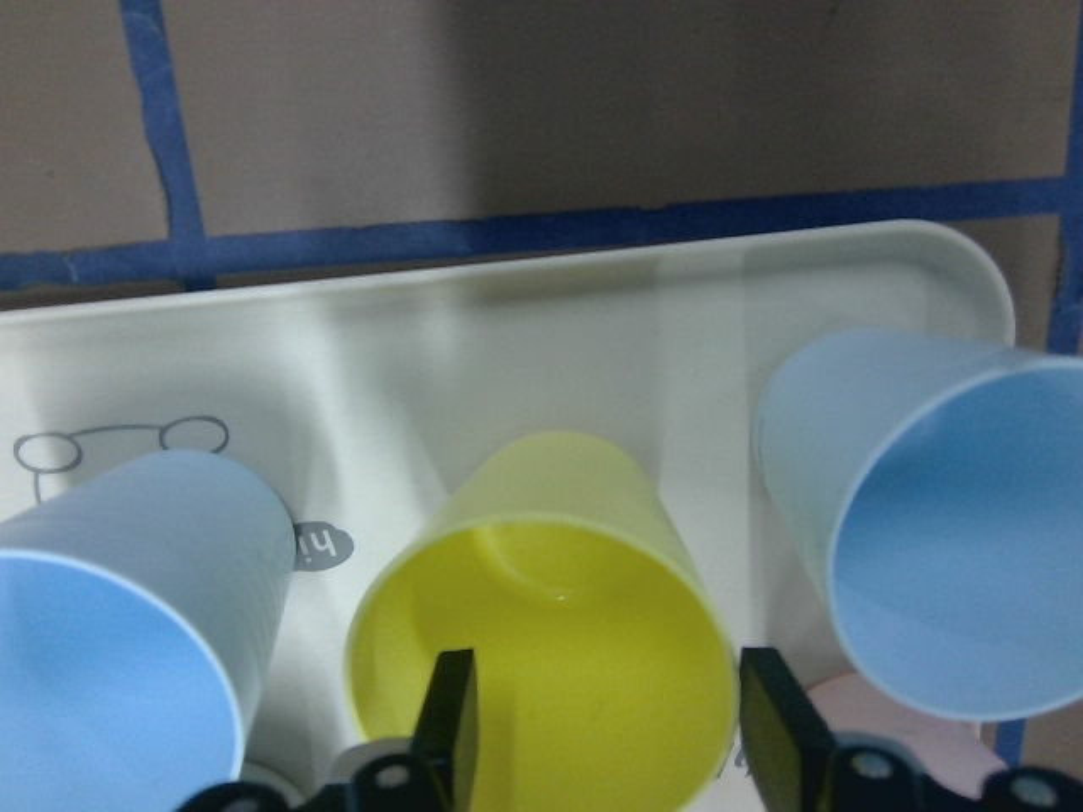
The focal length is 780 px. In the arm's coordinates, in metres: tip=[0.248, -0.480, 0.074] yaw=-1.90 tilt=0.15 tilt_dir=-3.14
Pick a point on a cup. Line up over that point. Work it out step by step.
Cup: at (554, 570)
Going straight down, the gripper lands at: (579, 554)
Offset right in the image ≈ -0.007 m
Offset up in the image ≈ -0.005 m
Image right, in the arm's axes = (cos(yaw), sin(yaw)) = (cos(-1.90), sin(-1.90)) = (-0.323, -0.946)
Image up, in the arm's axes = (-sin(yaw), cos(yaw)) = (0.946, -0.323)
Move = offset right × image right + offset up × image up = -0.007 × (-0.323, -0.946) + (-0.005) × (0.946, -0.323) = (-0.002, 0.008) m
New position = tip + move = (0.248, -0.480) + (-0.002, 0.008) = (0.246, -0.472) m
Distance to move = √((-0.002)² + 0.008²) = 0.008 m
Already lined up (within 0.02 m)? 0.008 < 0.02, so yes
